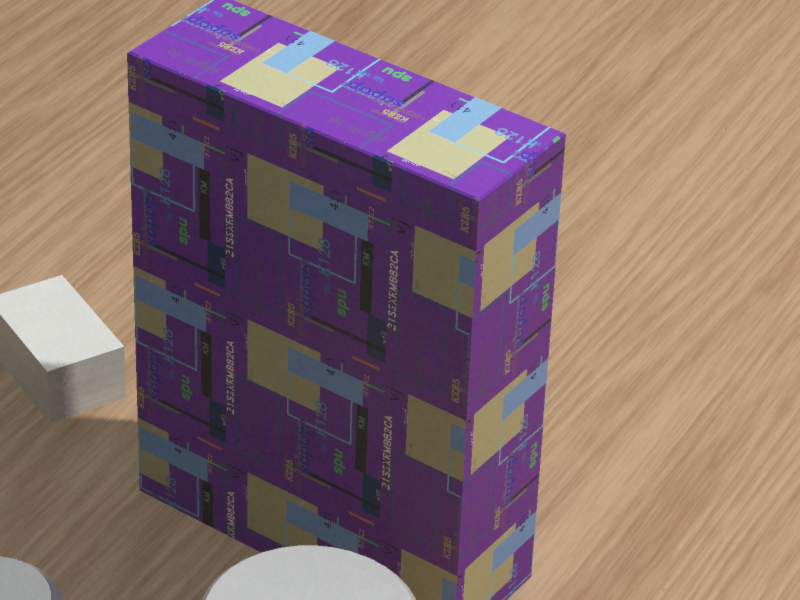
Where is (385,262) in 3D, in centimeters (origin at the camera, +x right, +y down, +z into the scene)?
(-0.5, -1.4, 106.6)

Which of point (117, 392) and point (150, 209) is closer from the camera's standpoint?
point (150, 209)

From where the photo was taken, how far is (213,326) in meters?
1.14

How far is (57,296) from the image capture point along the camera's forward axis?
1.29 metres

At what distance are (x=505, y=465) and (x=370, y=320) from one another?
88mm

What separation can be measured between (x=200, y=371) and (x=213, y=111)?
129 millimetres

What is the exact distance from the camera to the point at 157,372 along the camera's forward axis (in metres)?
1.18

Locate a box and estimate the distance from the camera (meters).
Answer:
(340,301), 1.091 meters

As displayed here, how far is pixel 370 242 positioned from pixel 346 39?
48.9cm

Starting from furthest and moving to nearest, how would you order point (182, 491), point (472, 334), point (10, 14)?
point (10, 14), point (182, 491), point (472, 334)

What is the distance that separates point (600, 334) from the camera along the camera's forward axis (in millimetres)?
1329

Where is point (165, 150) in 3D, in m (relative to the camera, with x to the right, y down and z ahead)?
(-0.092, -0.058, 1.111)

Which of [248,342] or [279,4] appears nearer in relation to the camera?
[248,342]

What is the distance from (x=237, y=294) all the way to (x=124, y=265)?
247 mm

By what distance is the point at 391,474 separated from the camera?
44.15 inches

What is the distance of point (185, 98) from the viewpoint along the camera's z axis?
42.89 inches

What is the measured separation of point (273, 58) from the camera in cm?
109.6

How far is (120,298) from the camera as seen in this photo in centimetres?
134.1
